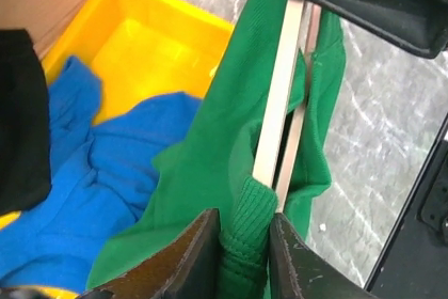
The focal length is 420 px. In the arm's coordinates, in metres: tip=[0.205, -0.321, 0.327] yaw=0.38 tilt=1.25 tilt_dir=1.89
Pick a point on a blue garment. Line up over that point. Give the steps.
Blue garment: at (105, 181)
Spot straight below the gripper: (244, 219)
Gap right in the image ≈ -0.109 m
Gap up in the image ≈ 0.099 m
Image right, in the arm's axes = (cos(yaw), sin(yaw)) = (cos(0.38), sin(0.38)) = (0.929, 0.371)
Image up, in the arm's axes = (-sin(yaw), cos(yaw)) = (-0.371, 0.929)
Move = gap right · image right + gap up · image up = -0.109 · (0.929, 0.371) + 0.099 · (-0.371, 0.929) = (-0.138, 0.052) m
Target = tip + move = (0.205, -0.321) + (-0.138, 0.052) = (0.067, -0.269) m
Length of the move = √((-0.138)² + 0.052²) = 0.147 m
Lined up to begin with (within 0.02 m)? 0.147 ≥ 0.02, so no
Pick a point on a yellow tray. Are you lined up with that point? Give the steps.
Yellow tray: at (149, 44)
Spot straight below the gripper: (244, 219)
Gap right in the image ≈ -0.089 m
Gap up in the image ≈ 0.291 m
Image right, in the arm's axes = (cos(yaw), sin(yaw)) = (cos(0.38), sin(0.38)) = (0.929, 0.371)
Image up, in the arm's axes = (-sin(yaw), cos(yaw)) = (-0.371, 0.929)
Move = gap right · image right + gap up · image up = -0.089 · (0.929, 0.371) + 0.291 · (-0.371, 0.929) = (-0.191, 0.237) m
Target = tip + move = (0.205, -0.321) + (-0.191, 0.237) = (0.014, -0.084) m
Length of the move = √((-0.191)² + 0.237²) = 0.304 m
Lined up (within 0.02 m)? 0.304 ≥ 0.02, so no
